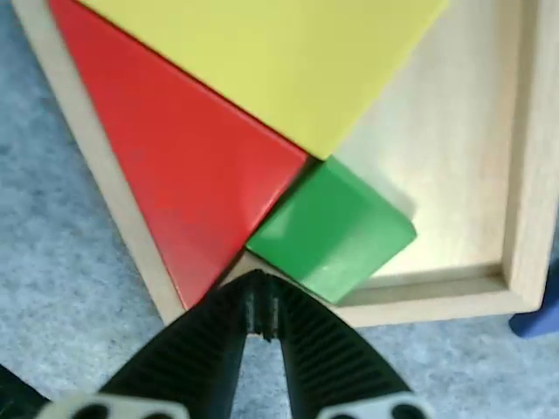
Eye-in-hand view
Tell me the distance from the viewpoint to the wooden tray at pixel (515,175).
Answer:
approximately 10.0 cm
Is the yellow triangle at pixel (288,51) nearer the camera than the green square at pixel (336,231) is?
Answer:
yes
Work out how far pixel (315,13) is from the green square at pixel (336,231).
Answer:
approximately 5.4 cm
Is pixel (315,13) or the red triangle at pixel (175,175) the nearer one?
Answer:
pixel (315,13)
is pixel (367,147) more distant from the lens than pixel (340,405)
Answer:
yes
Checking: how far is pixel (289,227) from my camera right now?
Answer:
approximately 10.8 cm
